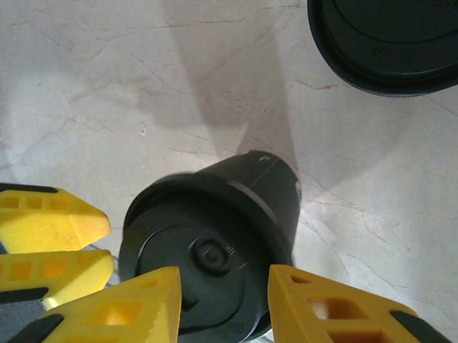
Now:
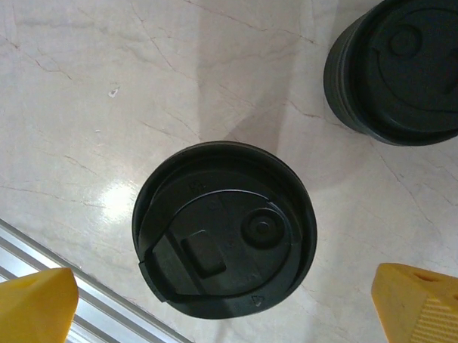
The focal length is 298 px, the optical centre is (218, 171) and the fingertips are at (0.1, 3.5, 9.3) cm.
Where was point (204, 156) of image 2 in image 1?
[164, 190]
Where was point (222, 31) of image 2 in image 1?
[206, 38]
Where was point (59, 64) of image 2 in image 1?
[101, 122]
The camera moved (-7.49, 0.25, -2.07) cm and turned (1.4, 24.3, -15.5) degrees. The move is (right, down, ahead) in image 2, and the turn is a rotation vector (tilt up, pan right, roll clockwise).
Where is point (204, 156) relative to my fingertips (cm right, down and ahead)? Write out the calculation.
In image 1: (164, 190)
Lens distortion: small
Corrected for the turn = (164, 190) rotated by (-1.4, -24.3, 15.5) degrees = (9, 164)
Parallax in x = 9 − 204 = -195 px
Pixels from centre = 9 − 218 = -209 px
Depth = (focal length × move right − pixels from centre × move ahead) ÷ parallax = (298 × (-7.49) − (-209) × (-2.07)) ÷ (-195) = (-2232.02 − 432.63) ÷ (-195) = -2664.65 ÷ (-195) = 13.7 cm
Right of the camera = (x − centre x) × depth ÷ focal length = (204 − 218) × 13.7 ÷ 298 = -0.6 cm
Down from the camera = (y − centre y) × depth ÷ focal length = (156 − 171) × 13.7 ÷ 298 = -0.7 cm
From the fingertips = (right, down, depth) − fingertips = (-0.6, -0.7, 13.7) − (0.1, 3.5, 9.3) = (-0.7, -4.2, 4.4) cm
Between the fingers? no
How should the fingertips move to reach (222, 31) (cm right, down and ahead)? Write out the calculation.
In image 1: (206, 38)
Lens distortion: small
Corrected for the turn = (206, 38) rotated by (-1.4, -24.3, 15.5) degrees = (112, 19)
Parallax in x = 112 − 222 = -110 px
Pixels from centre = 112 − 218 = -106 px
Depth = (focal length × move right − pixels from centre × move ahead) ÷ parallax = (298 × (-7.49) − (-106) × (-2.07)) ÷ (-110) = (-2232.02 − 219.42) ÷ (-110) = -2451.44 ÷ (-110) = 22.3 cm
Right of the camera = (x − centre x) × depth ÷ focal length = (222 − 218) × 22.3 ÷ 298 = 0.3 cm
Down from the camera = (y − centre y) × depth ÷ focal length = (31 − 171) × 22.3 ÷ 298 = -10.5 cm
From the fingertips = (right, down, depth) − fingertips = (0.3, -10.5, 22.3) − (0.1, 3.5, 9.3) = (0.2, -14.0, 13.0) cm
Between the fingers? no
